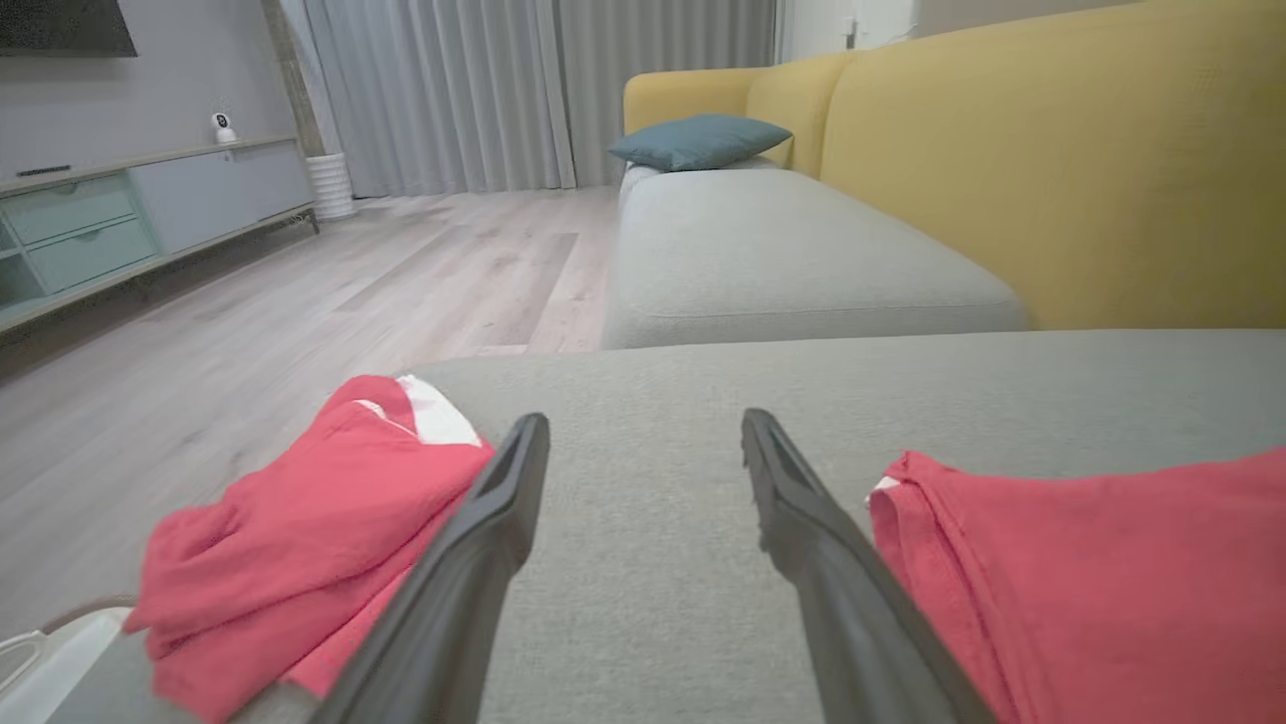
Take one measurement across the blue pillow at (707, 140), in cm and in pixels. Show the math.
True span ≈ 65.4 cm
Edge pixels: (609, 150), (792, 133)
Span in the image = √((792 - 609)² + (150 - 133)²) = 184 px
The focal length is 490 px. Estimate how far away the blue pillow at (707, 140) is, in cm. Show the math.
Distance = focal length · true span / span in the image = 490 · 65.4 / 184 = 174.2 cm
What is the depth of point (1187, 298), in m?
0.54
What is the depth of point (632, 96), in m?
2.60
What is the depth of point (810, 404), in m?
0.35
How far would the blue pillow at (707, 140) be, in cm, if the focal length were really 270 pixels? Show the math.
Distance = focal length · true span / span in the image = 270 · 65.4 / 184 = 96.0 cm
